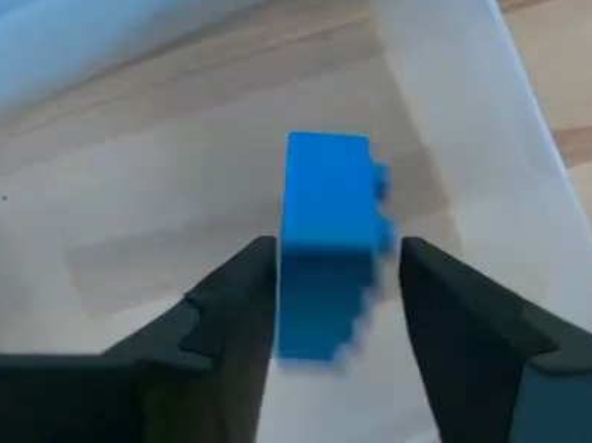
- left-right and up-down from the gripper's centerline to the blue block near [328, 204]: 0.4 centimeters to the left / 1.4 centimeters up
